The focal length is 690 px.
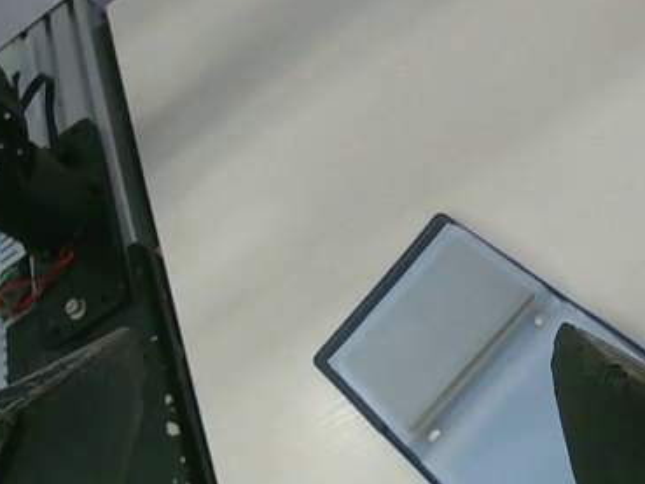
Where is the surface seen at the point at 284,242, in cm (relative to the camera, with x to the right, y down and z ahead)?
(-2.2, 0.0, 40.9)

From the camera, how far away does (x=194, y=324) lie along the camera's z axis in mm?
414

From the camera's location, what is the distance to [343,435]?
33.0 centimetres

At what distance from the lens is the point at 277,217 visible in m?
0.422

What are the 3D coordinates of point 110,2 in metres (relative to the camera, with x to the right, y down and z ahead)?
(-0.218, -0.248, 0.724)

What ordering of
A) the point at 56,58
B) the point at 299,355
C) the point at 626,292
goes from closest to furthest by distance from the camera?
the point at 626,292, the point at 299,355, the point at 56,58

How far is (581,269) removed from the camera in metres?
0.309

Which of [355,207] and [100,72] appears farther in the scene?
[100,72]

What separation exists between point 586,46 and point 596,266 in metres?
0.135

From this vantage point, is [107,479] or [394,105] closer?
[107,479]

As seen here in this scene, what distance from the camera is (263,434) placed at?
1.158 ft

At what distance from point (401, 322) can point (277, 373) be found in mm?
76

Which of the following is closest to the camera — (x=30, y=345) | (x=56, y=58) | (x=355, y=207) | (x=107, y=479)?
(x=107, y=479)

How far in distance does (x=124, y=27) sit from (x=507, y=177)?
0.422 metres

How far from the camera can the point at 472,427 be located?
0.963 ft

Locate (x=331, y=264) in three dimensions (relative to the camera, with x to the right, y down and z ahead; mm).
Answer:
(5, 13, 383)

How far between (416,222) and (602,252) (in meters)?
0.100

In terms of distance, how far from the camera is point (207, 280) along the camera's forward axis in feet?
1.396

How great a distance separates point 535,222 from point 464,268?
4.2 centimetres

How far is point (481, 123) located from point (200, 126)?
0.217m

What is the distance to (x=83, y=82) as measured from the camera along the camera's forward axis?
61.1cm

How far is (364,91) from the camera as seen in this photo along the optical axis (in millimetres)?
437
